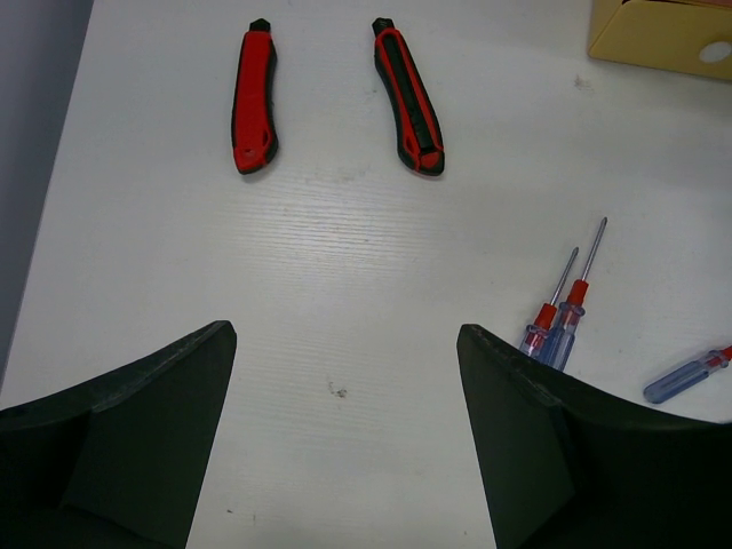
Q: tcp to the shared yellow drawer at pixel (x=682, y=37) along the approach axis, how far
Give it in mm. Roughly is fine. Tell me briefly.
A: Roughly 309 millimeters ahead of the tips.
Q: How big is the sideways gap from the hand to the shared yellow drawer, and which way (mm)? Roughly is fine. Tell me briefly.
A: I'd say 270 millimeters right.
